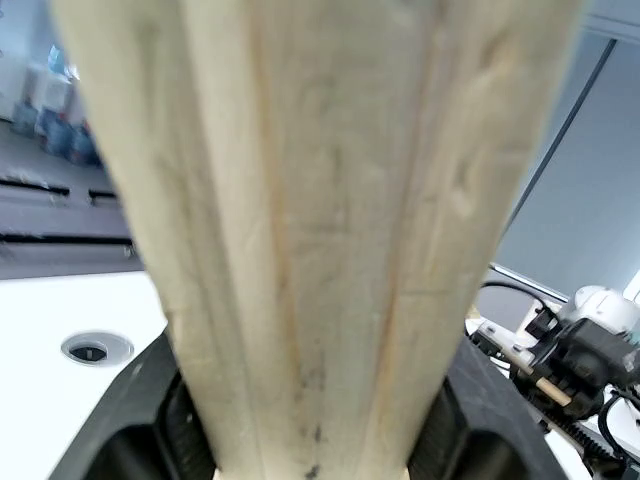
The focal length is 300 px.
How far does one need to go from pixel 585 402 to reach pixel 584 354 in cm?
3.0

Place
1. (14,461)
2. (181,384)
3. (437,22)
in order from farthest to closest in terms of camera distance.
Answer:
1. (14,461)
2. (181,384)
3. (437,22)

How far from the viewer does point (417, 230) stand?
0.057 metres

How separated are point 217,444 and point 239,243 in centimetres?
4.7

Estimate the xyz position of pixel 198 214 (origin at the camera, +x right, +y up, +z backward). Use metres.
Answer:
(-0.022, 0.009, -0.056)

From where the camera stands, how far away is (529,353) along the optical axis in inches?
8.64

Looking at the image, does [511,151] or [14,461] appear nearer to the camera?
[511,151]

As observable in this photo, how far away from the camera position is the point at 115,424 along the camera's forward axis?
0.063m

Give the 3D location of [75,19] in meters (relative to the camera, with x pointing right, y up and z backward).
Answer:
(-0.040, 0.039, -0.048)

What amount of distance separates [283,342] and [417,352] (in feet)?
0.097

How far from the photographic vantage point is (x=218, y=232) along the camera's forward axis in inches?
2.25

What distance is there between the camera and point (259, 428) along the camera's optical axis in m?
0.068

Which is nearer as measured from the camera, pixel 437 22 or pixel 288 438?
pixel 437 22

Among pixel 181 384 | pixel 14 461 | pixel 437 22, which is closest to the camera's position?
pixel 437 22

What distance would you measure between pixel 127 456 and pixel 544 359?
243 millimetres

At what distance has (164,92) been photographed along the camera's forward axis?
5.0 cm

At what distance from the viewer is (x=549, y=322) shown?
0.237 metres

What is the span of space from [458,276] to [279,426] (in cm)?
5.0

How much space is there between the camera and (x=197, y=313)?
6.4 cm

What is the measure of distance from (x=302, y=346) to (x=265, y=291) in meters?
0.015

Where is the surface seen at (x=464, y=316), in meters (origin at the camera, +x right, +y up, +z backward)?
(0.031, -0.012, -0.066)

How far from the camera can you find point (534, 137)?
5.4 centimetres

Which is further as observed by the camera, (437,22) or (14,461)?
(14,461)
